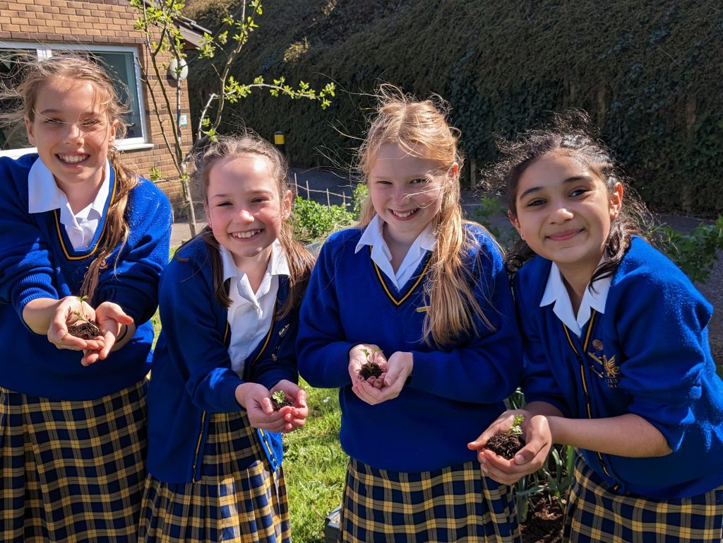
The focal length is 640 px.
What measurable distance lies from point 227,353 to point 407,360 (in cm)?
64

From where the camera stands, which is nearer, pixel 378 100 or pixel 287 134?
pixel 378 100

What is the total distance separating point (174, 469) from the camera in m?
2.10

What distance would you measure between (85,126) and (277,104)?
1466 centimetres

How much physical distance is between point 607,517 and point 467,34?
11882mm

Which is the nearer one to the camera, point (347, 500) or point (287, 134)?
point (347, 500)

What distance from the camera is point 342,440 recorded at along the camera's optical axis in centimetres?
207

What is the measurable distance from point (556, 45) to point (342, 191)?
4.79 m

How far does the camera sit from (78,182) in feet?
7.31

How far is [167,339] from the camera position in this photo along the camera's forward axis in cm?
212

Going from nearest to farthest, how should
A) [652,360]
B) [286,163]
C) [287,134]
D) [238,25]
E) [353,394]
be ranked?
[652,360]
[353,394]
[286,163]
[238,25]
[287,134]

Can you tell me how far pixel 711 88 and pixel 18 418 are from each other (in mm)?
9281

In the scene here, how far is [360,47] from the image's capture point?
14.7m

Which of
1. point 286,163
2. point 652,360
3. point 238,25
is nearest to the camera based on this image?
point 652,360

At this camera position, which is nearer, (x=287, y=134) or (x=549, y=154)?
(x=549, y=154)

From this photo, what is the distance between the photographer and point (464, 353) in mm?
1904

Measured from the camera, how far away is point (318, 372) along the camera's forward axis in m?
1.96

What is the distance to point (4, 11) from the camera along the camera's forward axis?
8789 millimetres

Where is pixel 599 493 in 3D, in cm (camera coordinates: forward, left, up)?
(190, -70, -66)

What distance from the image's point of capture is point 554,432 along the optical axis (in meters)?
1.72

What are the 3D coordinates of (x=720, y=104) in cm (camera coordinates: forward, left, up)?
(865, -484, 225)

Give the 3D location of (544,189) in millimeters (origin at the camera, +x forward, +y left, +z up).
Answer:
(1792, -509, 230)

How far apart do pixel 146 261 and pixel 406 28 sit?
1309 centimetres
